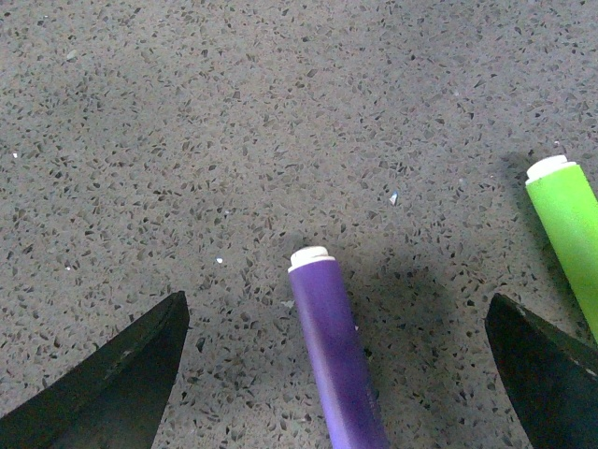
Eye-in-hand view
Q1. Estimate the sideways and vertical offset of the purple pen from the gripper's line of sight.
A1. right 0.002 m and down 0.015 m

